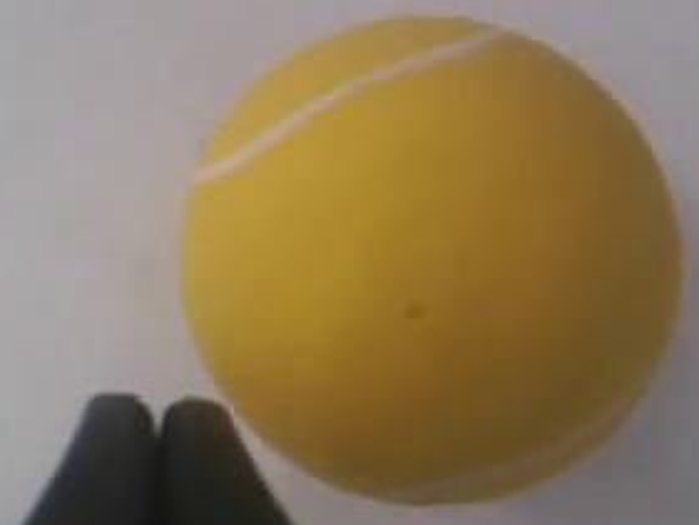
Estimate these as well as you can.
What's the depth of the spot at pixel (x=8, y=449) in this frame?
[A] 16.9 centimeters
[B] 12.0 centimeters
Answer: [A]
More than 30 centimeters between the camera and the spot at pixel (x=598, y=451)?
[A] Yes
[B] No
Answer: [B]
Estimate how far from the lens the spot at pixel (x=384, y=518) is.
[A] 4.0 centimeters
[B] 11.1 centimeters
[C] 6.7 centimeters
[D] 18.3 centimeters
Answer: [D]
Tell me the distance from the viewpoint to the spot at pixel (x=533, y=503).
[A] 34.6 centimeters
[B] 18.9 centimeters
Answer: [B]
